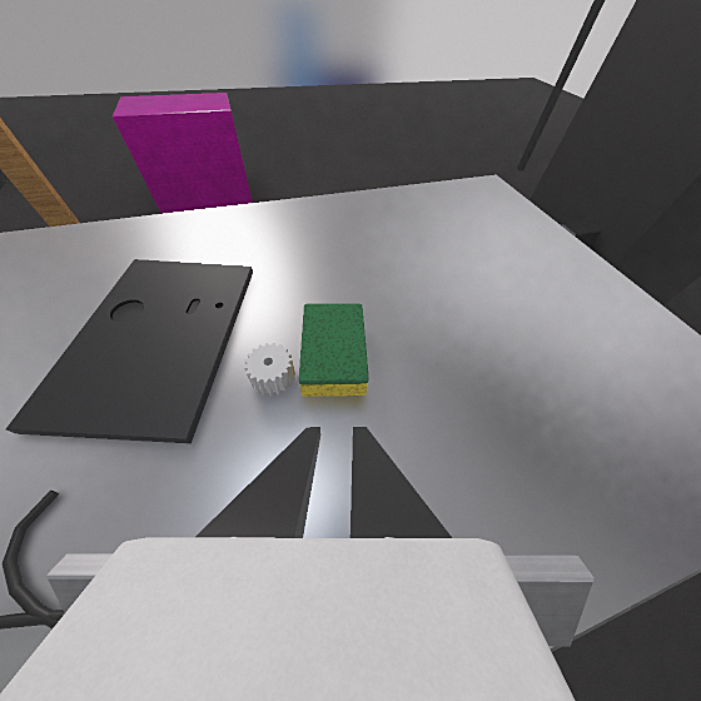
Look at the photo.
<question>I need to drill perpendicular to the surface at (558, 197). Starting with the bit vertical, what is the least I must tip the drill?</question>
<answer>90 degrees.</answer>
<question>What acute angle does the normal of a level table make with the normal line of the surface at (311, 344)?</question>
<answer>0 degrees.</answer>
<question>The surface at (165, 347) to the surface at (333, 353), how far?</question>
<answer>153 mm.</answer>
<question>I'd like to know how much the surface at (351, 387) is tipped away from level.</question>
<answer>89 degrees.</answer>
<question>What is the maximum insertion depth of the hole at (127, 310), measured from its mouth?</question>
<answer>4 mm.</answer>
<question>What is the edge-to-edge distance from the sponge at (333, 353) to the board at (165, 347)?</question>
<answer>71 mm.</answer>
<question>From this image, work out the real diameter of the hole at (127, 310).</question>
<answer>30 mm.</answer>
